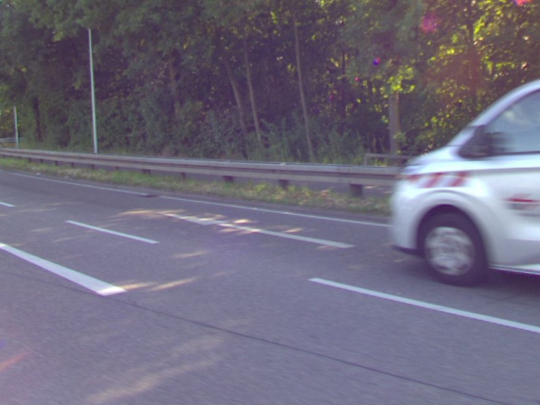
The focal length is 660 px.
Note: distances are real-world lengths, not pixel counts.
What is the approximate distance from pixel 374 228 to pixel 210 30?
1209cm

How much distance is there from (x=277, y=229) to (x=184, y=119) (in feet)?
43.4

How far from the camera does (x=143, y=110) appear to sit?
24.5 meters

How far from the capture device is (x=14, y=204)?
14179mm

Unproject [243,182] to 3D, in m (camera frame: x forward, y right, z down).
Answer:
(14.49, -0.58, -0.43)

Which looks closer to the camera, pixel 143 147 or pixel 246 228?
pixel 246 228

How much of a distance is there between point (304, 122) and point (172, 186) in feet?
19.2

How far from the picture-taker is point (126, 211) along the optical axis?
40.7 feet

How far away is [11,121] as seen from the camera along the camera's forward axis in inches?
2329

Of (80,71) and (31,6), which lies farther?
(80,71)

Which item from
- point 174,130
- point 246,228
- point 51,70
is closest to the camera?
point 246,228

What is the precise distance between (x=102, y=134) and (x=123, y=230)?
20.1 m

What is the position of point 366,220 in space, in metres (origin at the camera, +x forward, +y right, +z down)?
(10.73, 1.55, 0.27)

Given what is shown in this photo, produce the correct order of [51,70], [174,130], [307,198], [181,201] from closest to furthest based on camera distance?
[307,198]
[181,201]
[174,130]
[51,70]

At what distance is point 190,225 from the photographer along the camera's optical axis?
413 inches

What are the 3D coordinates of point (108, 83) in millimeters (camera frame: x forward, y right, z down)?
(30247, -7518, -5385)

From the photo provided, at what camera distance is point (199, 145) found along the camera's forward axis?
22.8 meters

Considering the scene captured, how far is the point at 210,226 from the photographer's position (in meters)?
10.2

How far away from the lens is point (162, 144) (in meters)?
24.1

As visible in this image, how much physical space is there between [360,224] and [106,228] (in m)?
3.94

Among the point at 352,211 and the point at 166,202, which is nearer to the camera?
the point at 352,211

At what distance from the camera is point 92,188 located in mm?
18316

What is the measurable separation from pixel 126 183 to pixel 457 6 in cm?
953
